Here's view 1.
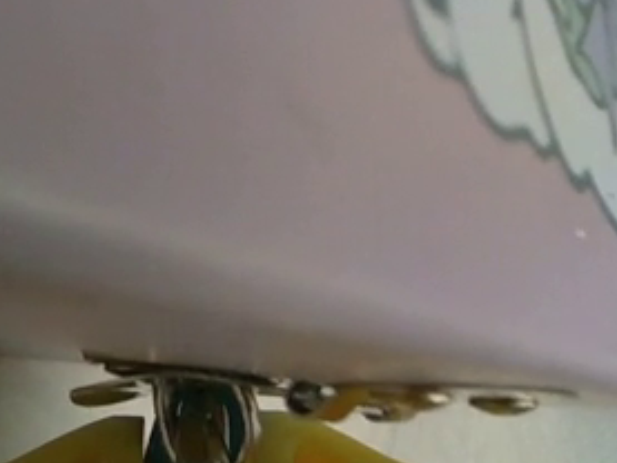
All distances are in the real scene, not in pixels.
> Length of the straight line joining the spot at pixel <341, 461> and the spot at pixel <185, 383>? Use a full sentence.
The real-world distance between the spot at pixel <341, 461> and the spot at pixel <185, 383> is approximately 1.6 cm.
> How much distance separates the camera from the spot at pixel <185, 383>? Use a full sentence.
Relative to the camera, the spot at pixel <185, 383> sits at a depth of 7.6 cm.
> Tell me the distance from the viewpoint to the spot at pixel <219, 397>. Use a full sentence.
From the viewpoint of this photo, the spot at pixel <219, 397> is 7.6 cm away.
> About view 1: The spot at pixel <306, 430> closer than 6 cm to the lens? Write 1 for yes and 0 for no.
0
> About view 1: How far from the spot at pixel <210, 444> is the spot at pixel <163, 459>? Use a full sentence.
Between the spot at pixel <163, 459> and the spot at pixel <210, 444>, the distance is 0.6 cm.
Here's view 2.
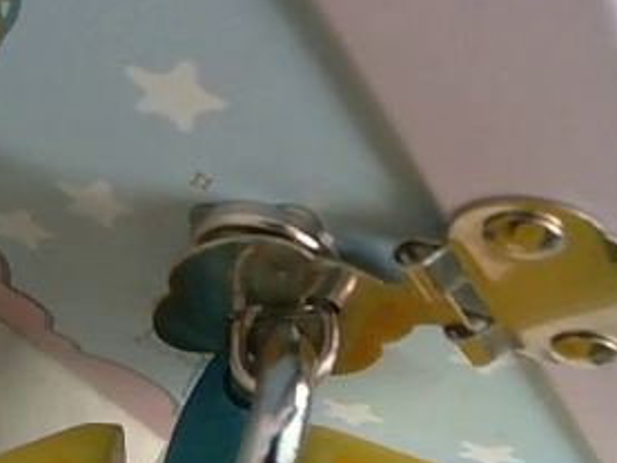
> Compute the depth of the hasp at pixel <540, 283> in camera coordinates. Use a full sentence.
Measured from the camera, the hasp at pixel <540, 283> is 6.8 cm away.
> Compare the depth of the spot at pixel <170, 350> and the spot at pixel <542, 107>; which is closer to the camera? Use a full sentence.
Between the spot at pixel <170, 350> and the spot at pixel <542, 107>, the lens is nearest to the spot at pixel <542, 107>.
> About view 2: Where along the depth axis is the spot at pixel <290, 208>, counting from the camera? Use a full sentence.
The depth at the spot at pixel <290, 208> is 6.9 cm.
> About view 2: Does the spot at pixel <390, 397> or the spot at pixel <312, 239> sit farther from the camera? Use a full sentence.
Of the spot at pixel <390, 397> and the spot at pixel <312, 239>, the more distant from the viewpoint is the spot at pixel <390, 397>.
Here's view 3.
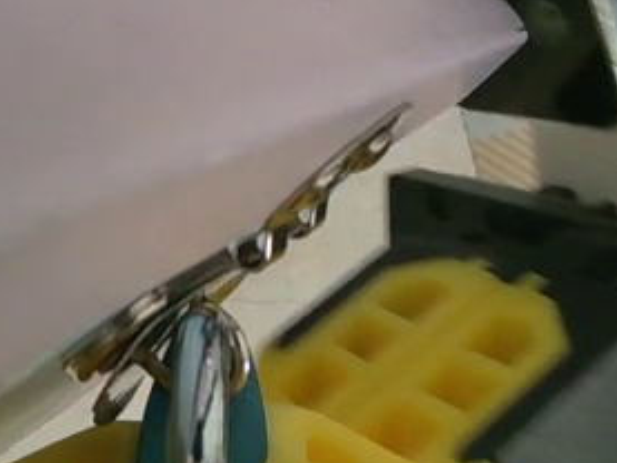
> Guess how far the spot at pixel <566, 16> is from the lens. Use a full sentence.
In camera coordinates, the spot at pixel <566, 16> has a depth of 14.3 cm.
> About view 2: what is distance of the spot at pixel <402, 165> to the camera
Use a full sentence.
As far as I can tell, the spot at pixel <402, 165> is 6.3 cm from the camera.
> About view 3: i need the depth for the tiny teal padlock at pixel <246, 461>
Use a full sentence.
From the lens, the tiny teal padlock at pixel <246, 461> is about 8.0 cm away.
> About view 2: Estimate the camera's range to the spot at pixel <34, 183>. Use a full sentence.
The spot at pixel <34, 183> has a depth from the camera of 7.4 cm.
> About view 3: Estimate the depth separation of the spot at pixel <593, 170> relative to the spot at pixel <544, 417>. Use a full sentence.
The depth of the spot at pixel <593, 170> exceeds that of the spot at pixel <544, 417> by 5.4 cm.
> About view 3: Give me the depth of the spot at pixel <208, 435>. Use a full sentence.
Measured from the camera, the spot at pixel <208, 435> is 7.2 cm away.
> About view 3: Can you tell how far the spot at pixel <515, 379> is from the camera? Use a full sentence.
The camera is separated from the spot at pixel <515, 379> by 13.4 cm.
